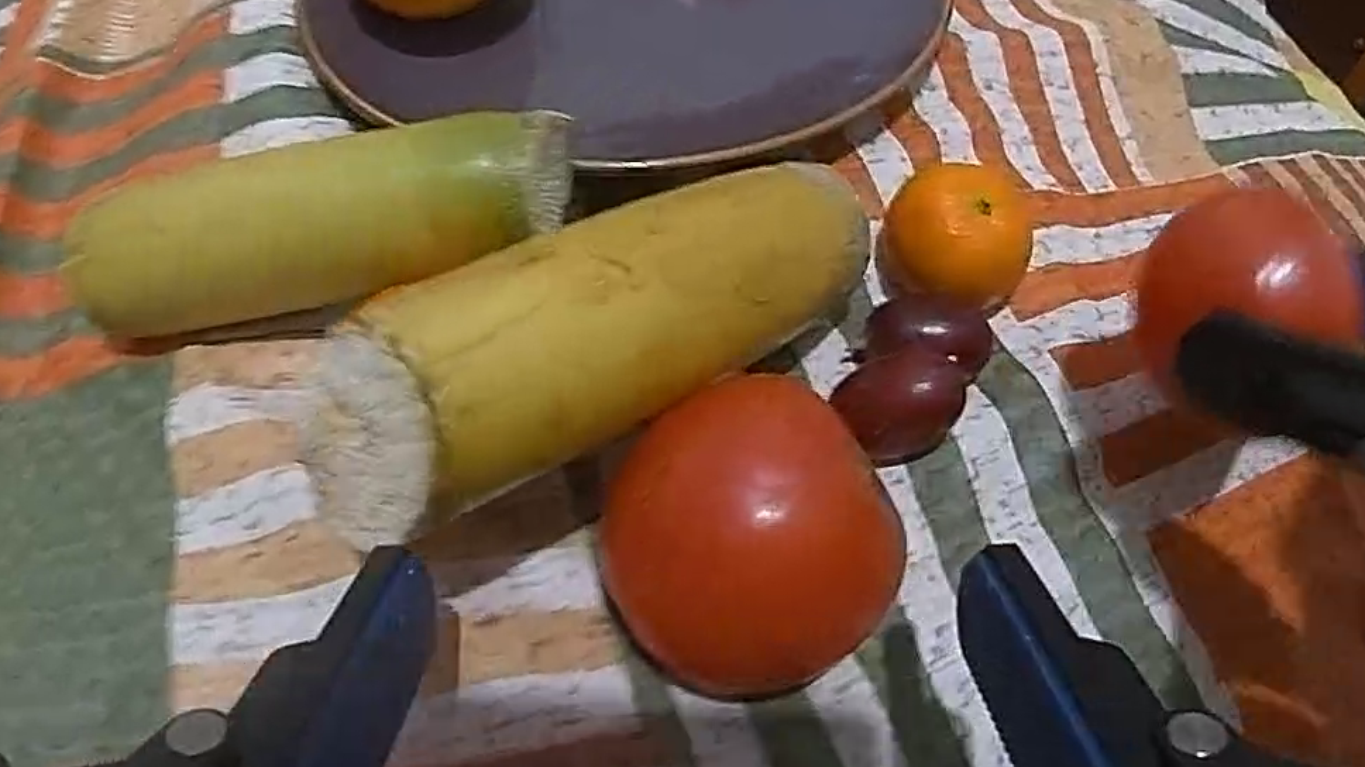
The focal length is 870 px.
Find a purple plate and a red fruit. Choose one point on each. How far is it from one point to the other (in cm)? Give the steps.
Purple plate: at (694, 35), depth: about 23.7 cm
Red fruit: at (749, 539), depth: about 12.1 cm
Difference in the image plane: about 11.4 cm
Depth difference = 23.7 - 12.1 = 11.6 cm
Total distance = sqrt(difference in the image plane^2 + depth difference^2) = sqrt(11.4^2 + 11.6^2) = 16.3 cm
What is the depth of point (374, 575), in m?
0.099
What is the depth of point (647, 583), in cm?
12.6
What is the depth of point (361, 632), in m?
0.089
